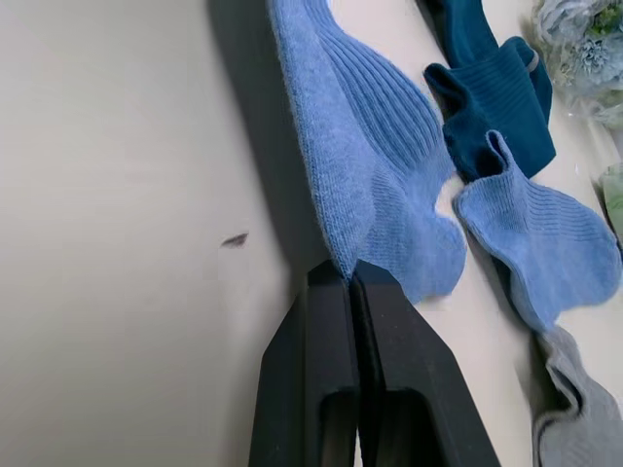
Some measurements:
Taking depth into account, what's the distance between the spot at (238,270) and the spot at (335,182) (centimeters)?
3.4
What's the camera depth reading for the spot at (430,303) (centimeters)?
14.1
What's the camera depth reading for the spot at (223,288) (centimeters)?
8.7
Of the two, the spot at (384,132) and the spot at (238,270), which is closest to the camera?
spot at (238,270)
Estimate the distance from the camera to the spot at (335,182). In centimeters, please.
10.1
